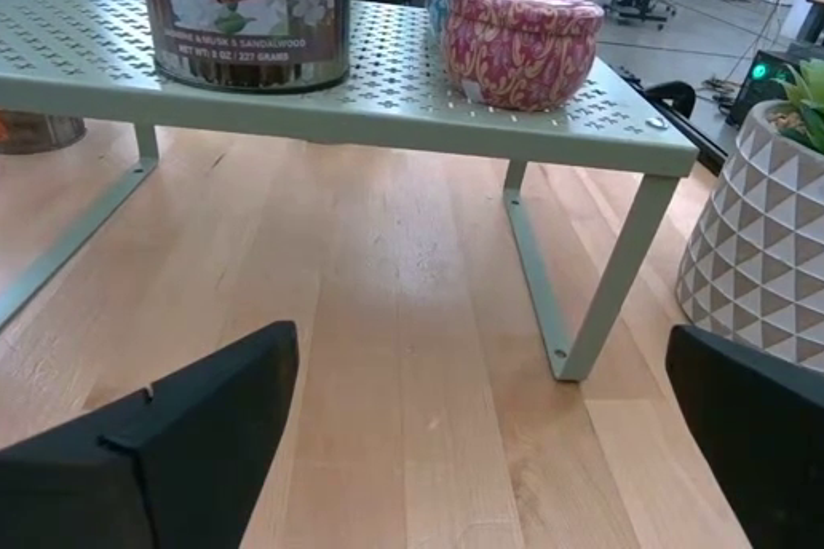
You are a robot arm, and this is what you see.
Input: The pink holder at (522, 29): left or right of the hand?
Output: Right.
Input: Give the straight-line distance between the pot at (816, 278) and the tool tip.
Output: Approx. 23.0 centimetres.
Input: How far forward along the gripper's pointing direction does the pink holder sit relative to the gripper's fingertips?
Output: Approx. 10.6 centimetres.
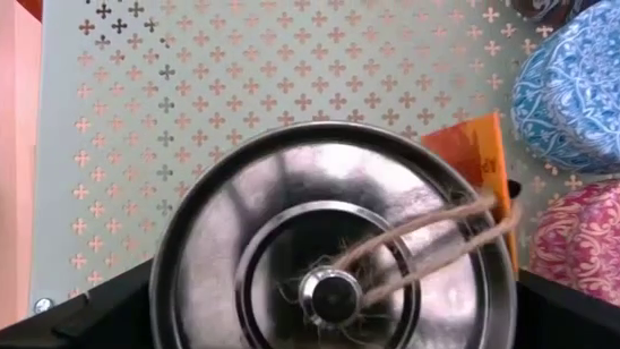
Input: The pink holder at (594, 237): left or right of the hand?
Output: Right.
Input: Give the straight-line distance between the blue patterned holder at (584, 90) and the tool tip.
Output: Approx. 11.0 centimetres.
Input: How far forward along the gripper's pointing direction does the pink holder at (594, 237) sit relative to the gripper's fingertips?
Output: Approx. 1.5 centimetres.
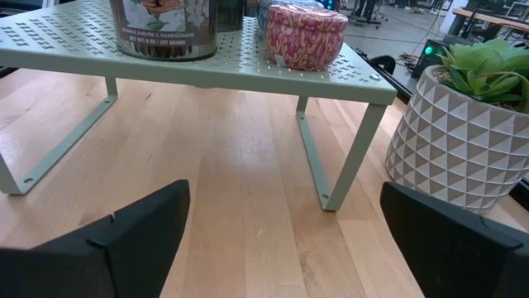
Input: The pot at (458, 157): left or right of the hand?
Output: Right.
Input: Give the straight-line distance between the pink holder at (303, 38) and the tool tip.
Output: Approx. 12.5 centimetres.
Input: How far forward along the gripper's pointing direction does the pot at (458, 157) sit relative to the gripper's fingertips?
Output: Approx. 14.2 centimetres.
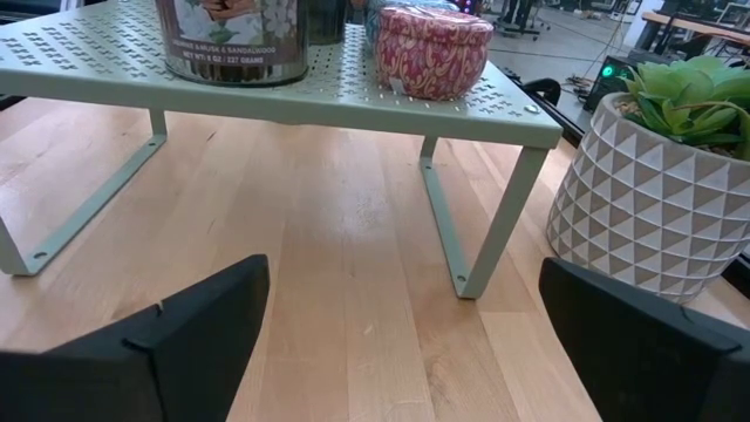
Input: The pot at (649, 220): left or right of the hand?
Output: Right.
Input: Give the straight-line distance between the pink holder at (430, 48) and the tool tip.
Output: Approx. 12.6 centimetres.
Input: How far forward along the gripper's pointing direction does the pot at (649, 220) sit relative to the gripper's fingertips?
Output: Approx. 14.2 centimetres.
